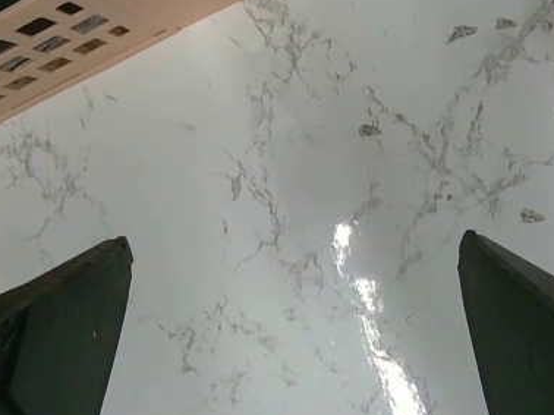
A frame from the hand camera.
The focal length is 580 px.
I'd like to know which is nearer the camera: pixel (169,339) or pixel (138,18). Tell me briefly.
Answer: Pixel (138,18), it seems.
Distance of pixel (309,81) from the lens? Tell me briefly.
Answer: 281mm.
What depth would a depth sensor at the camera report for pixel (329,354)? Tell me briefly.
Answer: Estimated at 290mm.
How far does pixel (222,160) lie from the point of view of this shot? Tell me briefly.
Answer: Maybe 295mm.
